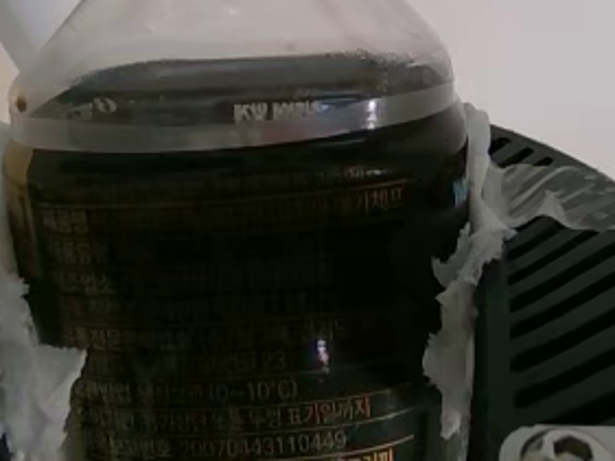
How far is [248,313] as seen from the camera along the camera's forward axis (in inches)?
3.71

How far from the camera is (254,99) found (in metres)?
0.09

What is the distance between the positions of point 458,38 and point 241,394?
0.54 m

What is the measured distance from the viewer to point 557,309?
91 millimetres

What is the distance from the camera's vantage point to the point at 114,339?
0.10m

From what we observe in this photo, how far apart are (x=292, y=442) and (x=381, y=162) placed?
3.3 cm

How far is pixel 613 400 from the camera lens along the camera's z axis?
8.1 centimetres

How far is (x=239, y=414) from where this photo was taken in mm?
98

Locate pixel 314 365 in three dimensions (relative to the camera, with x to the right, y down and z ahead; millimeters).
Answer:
(1, 15, 97)

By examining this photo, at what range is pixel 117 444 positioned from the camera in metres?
0.10

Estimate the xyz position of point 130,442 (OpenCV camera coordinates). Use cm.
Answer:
(-2.0, 2.4, 10.1)

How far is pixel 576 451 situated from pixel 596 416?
10 millimetres

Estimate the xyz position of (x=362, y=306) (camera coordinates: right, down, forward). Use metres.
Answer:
(0.006, 0.008, 0.096)

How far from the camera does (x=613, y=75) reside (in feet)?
1.97

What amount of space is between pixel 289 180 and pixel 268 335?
0.057ft

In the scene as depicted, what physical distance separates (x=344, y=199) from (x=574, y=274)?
0.03m

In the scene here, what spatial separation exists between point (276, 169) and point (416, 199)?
0.055ft

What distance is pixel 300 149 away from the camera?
0.09 meters
